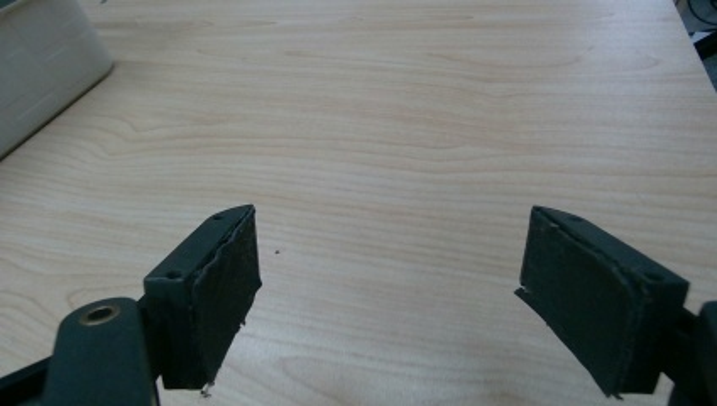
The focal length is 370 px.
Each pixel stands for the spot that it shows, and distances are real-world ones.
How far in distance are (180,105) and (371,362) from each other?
9.16 inches

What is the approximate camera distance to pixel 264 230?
181mm

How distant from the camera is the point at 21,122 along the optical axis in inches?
10.41

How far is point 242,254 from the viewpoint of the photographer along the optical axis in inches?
3.47

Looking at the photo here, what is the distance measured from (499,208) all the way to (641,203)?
5.9 cm

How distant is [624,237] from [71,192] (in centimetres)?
29.6

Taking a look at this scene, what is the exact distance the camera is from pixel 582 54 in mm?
234

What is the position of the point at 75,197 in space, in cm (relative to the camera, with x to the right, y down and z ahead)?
(-17.1, -0.4, 22.1)

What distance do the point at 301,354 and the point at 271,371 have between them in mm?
12

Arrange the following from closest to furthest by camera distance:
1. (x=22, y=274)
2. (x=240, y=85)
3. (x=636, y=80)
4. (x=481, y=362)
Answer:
(x=481, y=362) < (x=22, y=274) < (x=636, y=80) < (x=240, y=85)

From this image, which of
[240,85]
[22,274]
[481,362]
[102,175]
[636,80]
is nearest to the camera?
[481,362]

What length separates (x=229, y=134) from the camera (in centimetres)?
23.8

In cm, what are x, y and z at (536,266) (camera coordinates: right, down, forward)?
(4.4, 1.5, 8.9)

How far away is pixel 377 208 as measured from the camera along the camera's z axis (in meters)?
0.179

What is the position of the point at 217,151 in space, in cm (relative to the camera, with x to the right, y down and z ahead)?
(-8.7, -3.3, 22.7)

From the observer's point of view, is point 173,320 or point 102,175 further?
point 102,175

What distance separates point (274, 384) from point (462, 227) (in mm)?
100

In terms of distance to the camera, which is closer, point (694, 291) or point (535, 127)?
point (694, 291)

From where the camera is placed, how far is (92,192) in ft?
0.728

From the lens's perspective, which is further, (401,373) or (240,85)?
(240,85)

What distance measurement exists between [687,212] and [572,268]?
0.391 feet

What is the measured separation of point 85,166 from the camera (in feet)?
0.788

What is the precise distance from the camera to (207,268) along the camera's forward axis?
7.0 centimetres
